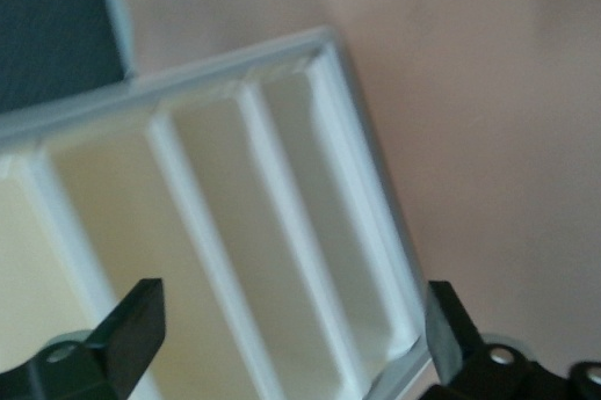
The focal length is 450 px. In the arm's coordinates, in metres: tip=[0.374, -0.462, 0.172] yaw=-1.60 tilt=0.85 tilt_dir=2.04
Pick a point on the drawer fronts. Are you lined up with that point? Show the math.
Drawer fronts: at (217, 202)
Spot straight below the gripper: (510, 142)
Offset right in the picture ≈ -0.126 m
Offset up in the picture ≈ -0.036 m
Picture right, in the arm's axes = (cos(yaw), sin(yaw)) = (cos(-1.60), sin(-1.60)) = (-0.029, -1.000)
Picture up, in the arm's axes = (-sin(yaw), cos(yaw)) = (1.000, -0.029)
Move = offset right × picture right + offset up × picture up = -0.126 × (-0.029, -1.000) + (-0.036) × (1.000, -0.029) = (-0.032, 0.127) m
New position = tip + move = (0.374, -0.462) + (-0.032, 0.127) = (0.342, -0.335) m
Distance to move = √((-0.032)² + 0.127²) = 0.131 m
Lined up (within 0.02 m)? 0.131 ≥ 0.02, so no
